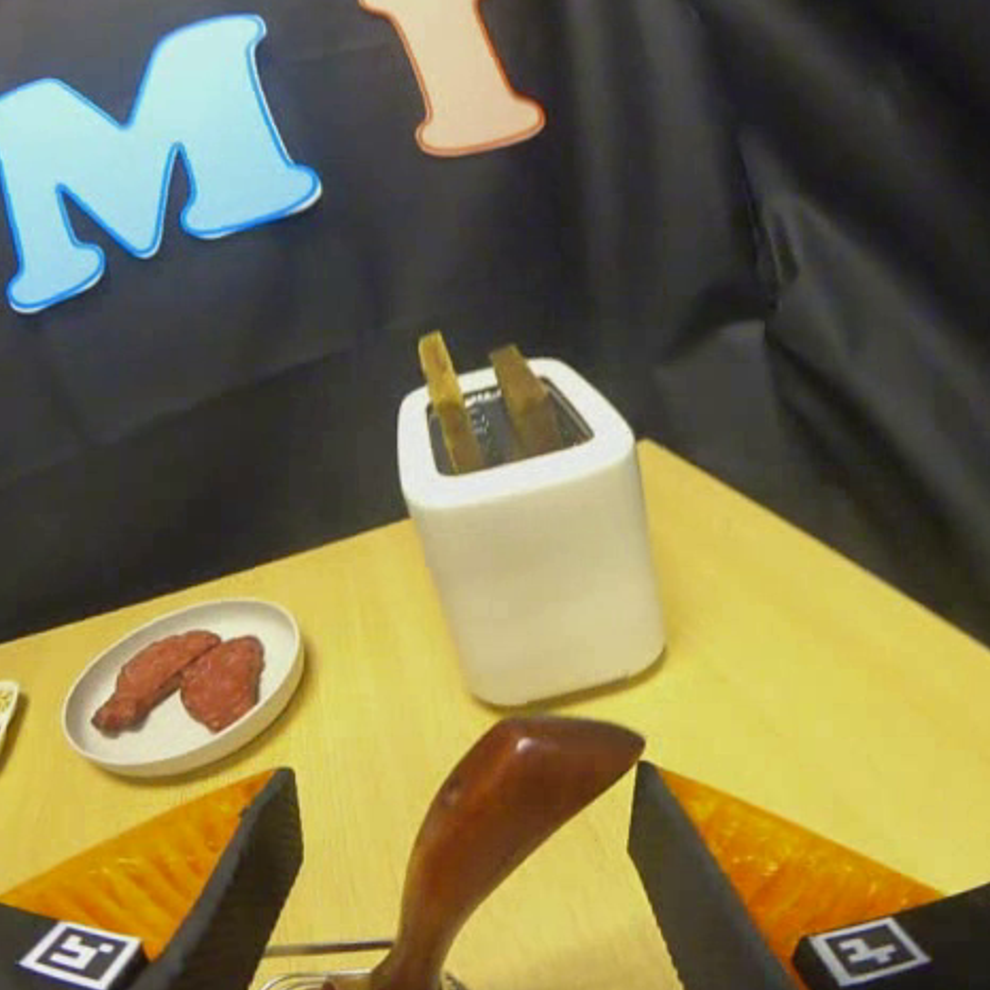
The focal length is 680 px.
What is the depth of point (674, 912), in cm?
10.0
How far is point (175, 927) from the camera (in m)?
0.075
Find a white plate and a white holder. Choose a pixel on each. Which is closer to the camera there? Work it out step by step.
White plate: pixel (171, 744), depth ~ 40.9 cm
White holder: pixel (530, 527), depth ~ 31.5 cm
Depths: 31.5 < 40.9
Answer: white holder
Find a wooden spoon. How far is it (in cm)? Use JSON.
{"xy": [510, 804], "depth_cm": 10.6}
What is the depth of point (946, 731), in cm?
25.5
